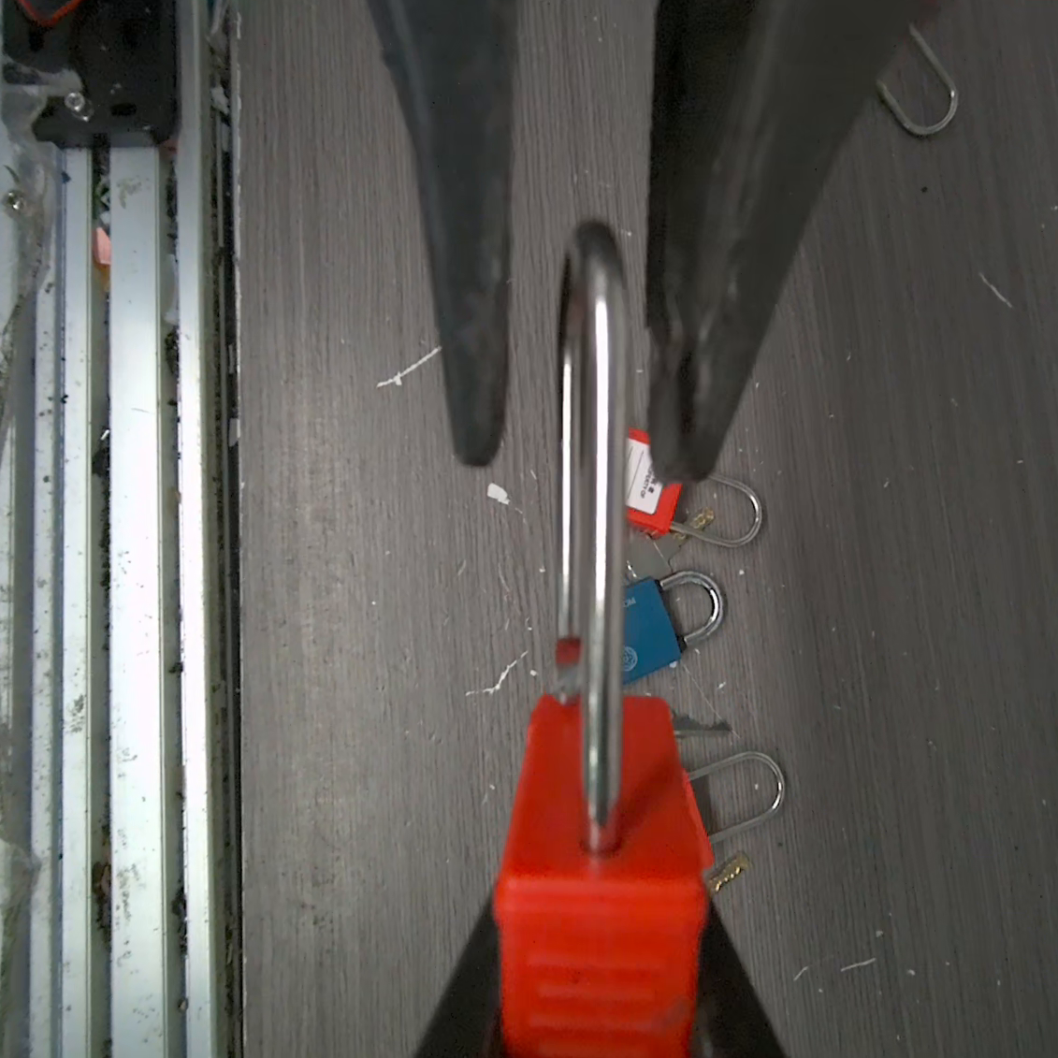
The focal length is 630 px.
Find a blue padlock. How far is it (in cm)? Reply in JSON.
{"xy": [651, 643], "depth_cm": 27.6}
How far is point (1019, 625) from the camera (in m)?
0.305
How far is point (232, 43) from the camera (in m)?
0.309
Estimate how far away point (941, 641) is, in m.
0.301
